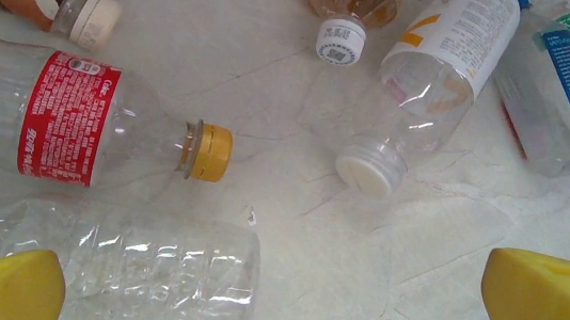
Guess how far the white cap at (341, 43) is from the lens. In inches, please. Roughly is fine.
Depth: 10 in.
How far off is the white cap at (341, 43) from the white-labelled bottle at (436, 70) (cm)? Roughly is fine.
Roughly 6 cm.
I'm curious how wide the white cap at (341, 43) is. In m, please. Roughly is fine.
About 0.03 m, judging by the image.
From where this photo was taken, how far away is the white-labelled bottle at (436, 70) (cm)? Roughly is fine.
The depth is 26 cm.
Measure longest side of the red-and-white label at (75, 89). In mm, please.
56 mm.
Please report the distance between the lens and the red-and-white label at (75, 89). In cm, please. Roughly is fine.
Depth: 18 cm.
